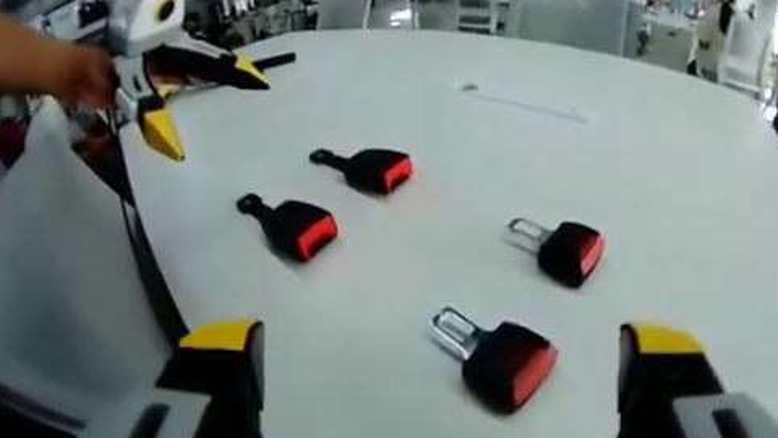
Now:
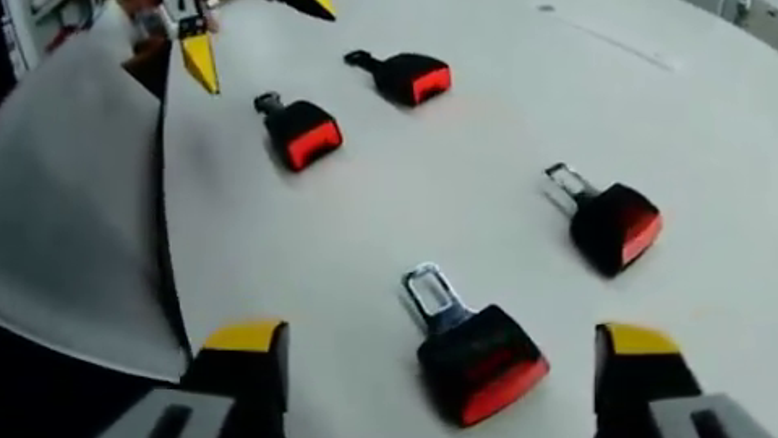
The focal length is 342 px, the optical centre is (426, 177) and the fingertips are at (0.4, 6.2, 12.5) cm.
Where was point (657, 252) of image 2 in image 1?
[606, 263]
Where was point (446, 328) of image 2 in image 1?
[476, 346]
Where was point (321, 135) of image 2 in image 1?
[321, 228]
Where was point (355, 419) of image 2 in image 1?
[418, 430]
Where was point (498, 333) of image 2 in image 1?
[516, 336]
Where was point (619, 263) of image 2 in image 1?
[581, 276]
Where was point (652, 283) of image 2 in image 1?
[609, 285]
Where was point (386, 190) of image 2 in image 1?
[387, 264]
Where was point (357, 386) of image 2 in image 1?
[417, 409]
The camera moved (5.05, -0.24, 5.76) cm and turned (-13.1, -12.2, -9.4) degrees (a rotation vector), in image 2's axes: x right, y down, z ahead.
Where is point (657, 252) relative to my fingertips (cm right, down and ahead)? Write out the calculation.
Same point in image 1: (606, 263)
Lens distortion: too large to triangulate
Depth ≈ 18.3 cm
Right of the camera ≈ 15.1 cm
Down from the camera ≈ 4.9 cm
Offset = (right, down, depth) - fingertips = (15.1, 4.9, 18.3) - (0.4, 6.2, 12.5) = (14.7, -1.3, 5.8) cm
If I closed now, would that point be between the fingertips? no
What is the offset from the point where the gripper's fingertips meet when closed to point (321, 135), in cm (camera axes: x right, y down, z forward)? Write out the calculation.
Same point in image 1: (321, 228)
Lens distortion: small
Without the rotation = (321, 228) rotated by (13.1, 12.2, 9.4) degrees = (397, 138)
Shift in x = 397 - 321 = 76 px
Pixels from centre = 397 - 426 = -29 px
Depth = (focal length × move right - pixels from centre × move ahead) / shift = (342 × 5.05 - (-29) × 5.76) / 76 = (1727.1 - (-167.04)) / 76 = 1894.14 / 76 = 24.9 cm
Right of the camera ≈ -7.9 cm
Down from the camera ≈ -3.2 cm
Offset = (right, down, depth) - fingertips = (-7.9, -3.2, 24.9) - (0.4, 6.2, 12.5) = (-8.3, -9.4, 12.4) cm
If I closed now, would that point be between the fingertips? no
